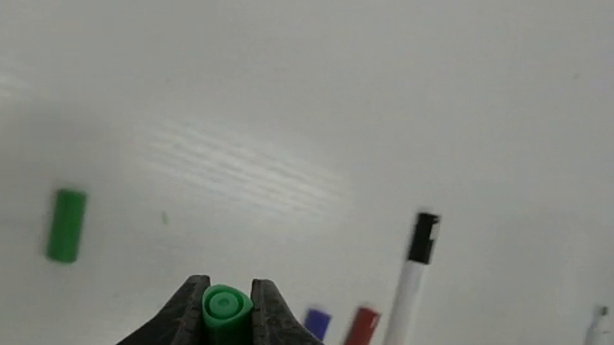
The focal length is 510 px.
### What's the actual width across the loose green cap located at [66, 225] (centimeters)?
Somewhere near 1.3 centimeters.

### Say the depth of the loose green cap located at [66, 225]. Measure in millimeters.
212 millimeters or so.

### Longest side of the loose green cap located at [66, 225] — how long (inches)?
close to 1.2 inches

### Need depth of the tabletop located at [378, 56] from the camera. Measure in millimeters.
Close to 274 millimeters.

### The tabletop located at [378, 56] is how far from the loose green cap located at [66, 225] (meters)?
I'd say 0.183 meters.

